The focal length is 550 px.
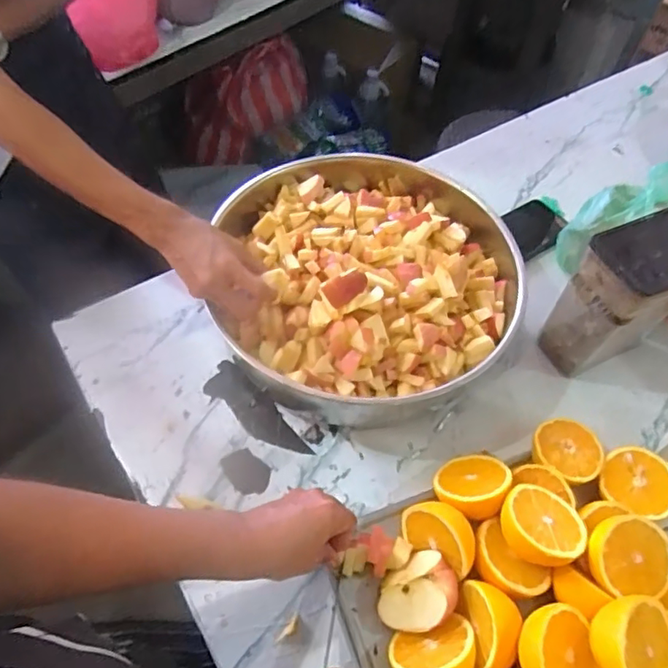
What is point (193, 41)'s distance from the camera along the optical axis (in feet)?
3.667

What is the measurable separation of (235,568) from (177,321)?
0.361m

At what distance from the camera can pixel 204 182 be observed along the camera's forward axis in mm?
1854

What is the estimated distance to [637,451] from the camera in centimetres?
57.2

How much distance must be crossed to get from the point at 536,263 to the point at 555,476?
0.347 metres

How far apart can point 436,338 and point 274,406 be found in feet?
0.647

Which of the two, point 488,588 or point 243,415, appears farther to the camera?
point 243,415

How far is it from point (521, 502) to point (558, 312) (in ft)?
0.793

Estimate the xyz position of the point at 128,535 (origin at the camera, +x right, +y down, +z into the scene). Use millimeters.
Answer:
(-145, 142, 388)

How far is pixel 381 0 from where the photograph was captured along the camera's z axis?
6.958ft

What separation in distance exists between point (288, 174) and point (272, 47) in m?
0.903

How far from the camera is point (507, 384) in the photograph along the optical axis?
67.4cm

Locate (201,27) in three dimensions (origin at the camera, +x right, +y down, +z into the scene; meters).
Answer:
(-0.282, -0.654, 1.174)

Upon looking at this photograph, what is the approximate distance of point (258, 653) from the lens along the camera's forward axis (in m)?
0.497

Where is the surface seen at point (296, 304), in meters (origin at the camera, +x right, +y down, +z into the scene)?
(-0.042, -0.033, 0.614)

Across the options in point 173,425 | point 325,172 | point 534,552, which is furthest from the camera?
point 325,172

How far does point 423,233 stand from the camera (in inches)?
26.10

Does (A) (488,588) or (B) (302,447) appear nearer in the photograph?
(A) (488,588)

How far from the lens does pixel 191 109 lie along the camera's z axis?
158.3 cm

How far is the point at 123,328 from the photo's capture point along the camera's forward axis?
69.5 cm

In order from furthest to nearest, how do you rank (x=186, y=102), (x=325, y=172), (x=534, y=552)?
(x=186, y=102) → (x=325, y=172) → (x=534, y=552)

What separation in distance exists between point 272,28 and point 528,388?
1.015 m
